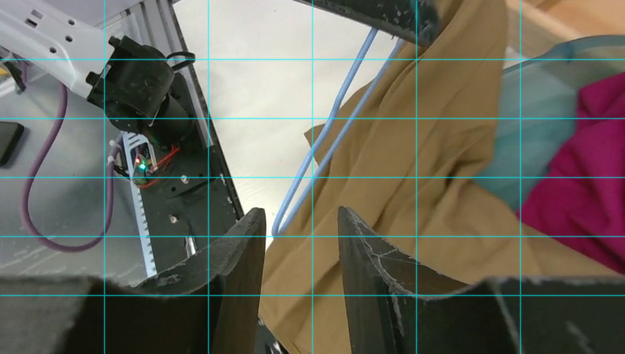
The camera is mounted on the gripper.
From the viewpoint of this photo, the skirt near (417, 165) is 307 millimetres away.
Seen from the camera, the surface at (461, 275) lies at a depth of 250 millimetres.
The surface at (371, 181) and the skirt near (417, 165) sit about 43 millimetres from each other.
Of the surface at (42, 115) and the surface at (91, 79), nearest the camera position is the surface at (91, 79).
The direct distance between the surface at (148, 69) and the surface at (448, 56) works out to 305 millimetres.
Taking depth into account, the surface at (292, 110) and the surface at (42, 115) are 436 millimetres apart.
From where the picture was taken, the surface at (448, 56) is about 315 millimetres away.
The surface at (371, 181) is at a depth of 323 millimetres.
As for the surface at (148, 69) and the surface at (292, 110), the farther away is the surface at (292, 110).
